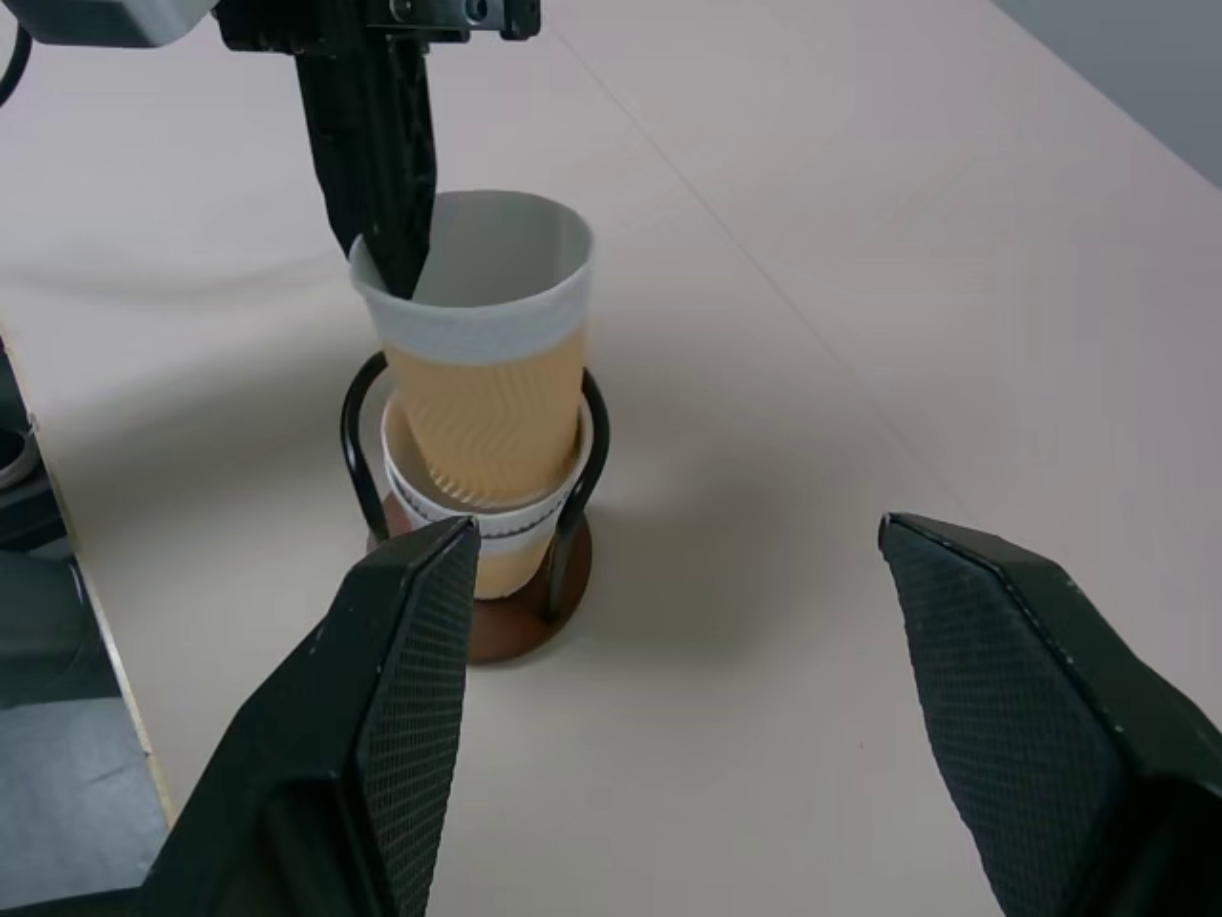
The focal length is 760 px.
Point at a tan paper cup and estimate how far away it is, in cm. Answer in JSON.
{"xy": [485, 348], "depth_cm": 20.1}
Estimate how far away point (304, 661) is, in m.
0.067
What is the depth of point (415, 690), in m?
0.073
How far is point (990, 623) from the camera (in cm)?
7.7
